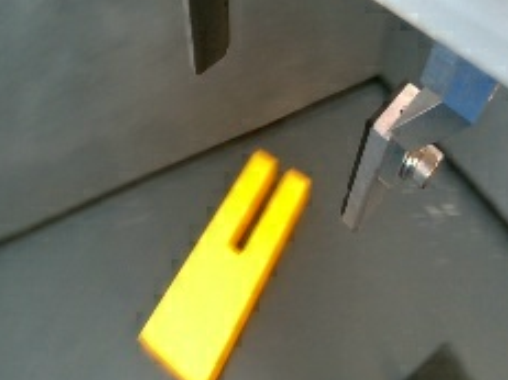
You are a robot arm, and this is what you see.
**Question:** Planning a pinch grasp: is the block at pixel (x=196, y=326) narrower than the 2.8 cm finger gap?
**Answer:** No.

